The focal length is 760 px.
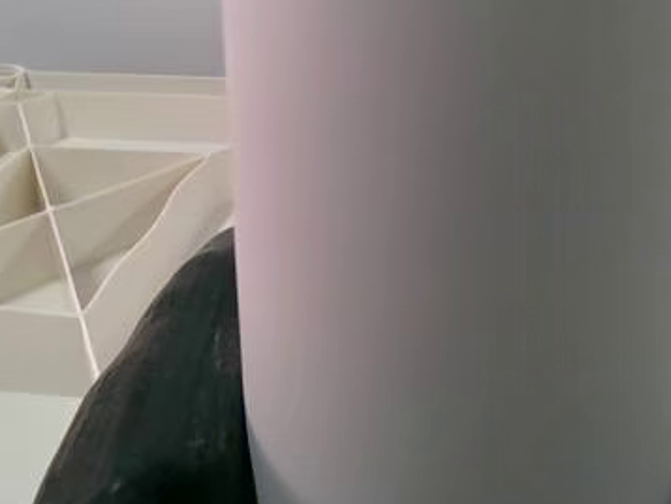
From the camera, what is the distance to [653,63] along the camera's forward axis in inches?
2.26

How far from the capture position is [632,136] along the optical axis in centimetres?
6.0

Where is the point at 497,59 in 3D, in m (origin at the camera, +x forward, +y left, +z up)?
(0.057, -0.012, 0.015)

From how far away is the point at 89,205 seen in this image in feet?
0.995

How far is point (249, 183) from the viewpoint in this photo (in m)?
0.060

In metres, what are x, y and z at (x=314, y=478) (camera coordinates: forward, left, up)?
(0.060, 0.002, -0.017)

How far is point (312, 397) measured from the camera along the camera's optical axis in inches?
2.29

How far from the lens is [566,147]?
59 millimetres

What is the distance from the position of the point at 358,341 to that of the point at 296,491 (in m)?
0.014

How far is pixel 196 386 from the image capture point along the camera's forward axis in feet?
0.201

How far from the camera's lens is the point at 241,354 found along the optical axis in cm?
6.4

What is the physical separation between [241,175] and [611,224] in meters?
0.030

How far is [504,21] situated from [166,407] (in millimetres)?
39
